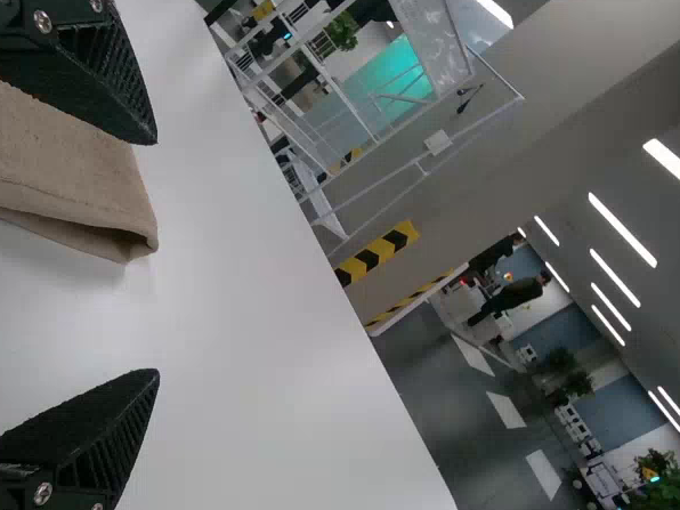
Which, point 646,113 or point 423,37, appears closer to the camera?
point 423,37

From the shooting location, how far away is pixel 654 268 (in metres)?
5.56

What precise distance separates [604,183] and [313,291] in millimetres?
5625

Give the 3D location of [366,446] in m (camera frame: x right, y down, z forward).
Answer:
(0.026, 0.186, 0.434)

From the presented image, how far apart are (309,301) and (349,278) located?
2.00m

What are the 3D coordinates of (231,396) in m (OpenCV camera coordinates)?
(-0.076, 0.099, 0.313)

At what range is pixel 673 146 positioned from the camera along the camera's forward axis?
3479 mm

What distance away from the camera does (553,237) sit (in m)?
7.32

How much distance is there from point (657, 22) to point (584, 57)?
0.31 metres

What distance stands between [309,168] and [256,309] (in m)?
2.31

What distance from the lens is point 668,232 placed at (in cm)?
461.7

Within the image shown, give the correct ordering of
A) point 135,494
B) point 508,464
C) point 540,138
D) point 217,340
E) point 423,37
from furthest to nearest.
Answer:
point 508,464
point 540,138
point 423,37
point 217,340
point 135,494

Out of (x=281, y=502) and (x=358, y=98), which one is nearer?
(x=281, y=502)

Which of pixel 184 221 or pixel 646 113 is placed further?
pixel 646 113

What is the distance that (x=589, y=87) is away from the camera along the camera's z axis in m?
2.15

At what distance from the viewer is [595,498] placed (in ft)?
25.17

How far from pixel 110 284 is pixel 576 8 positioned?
2.77m

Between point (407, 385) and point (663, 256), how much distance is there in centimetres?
362.8

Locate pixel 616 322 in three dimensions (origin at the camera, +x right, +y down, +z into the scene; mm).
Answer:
(5126, 1253, 8312)

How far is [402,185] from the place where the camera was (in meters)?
2.50

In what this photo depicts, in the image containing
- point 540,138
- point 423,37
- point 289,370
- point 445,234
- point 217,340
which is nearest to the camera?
point 217,340

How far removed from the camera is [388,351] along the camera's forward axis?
3649mm

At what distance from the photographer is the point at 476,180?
90.48 inches
